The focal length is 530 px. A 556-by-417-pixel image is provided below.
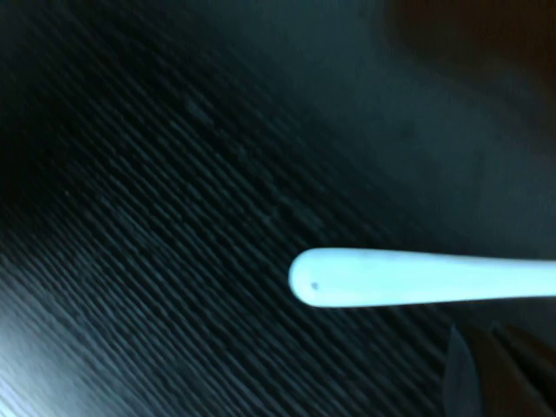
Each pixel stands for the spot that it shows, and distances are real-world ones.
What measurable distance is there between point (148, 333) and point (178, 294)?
0.020 metres

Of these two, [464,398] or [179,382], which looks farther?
[179,382]

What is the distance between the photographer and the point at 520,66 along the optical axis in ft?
0.715

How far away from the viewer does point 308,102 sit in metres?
0.222

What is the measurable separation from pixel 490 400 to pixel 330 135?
14.9cm

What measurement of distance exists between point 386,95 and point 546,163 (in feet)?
0.228

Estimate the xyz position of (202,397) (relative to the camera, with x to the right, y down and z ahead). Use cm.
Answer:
(-2.9, 7.1, 21.3)

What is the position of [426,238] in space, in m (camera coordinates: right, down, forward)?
(0.061, 0.007, 0.213)

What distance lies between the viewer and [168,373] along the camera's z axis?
0.704 ft

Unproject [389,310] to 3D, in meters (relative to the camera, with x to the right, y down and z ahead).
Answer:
(0.045, 0.036, 0.211)

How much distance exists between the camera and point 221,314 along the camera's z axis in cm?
21.5

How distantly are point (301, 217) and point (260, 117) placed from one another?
0.150 ft

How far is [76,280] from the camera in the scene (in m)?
0.221

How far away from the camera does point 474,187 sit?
0.701 feet

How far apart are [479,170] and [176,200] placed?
0.409 feet

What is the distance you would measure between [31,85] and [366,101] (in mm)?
144

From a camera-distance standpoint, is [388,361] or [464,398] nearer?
[464,398]

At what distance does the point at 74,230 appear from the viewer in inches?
8.79

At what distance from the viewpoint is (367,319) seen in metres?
0.211

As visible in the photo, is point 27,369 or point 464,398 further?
point 27,369

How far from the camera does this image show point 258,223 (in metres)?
0.218
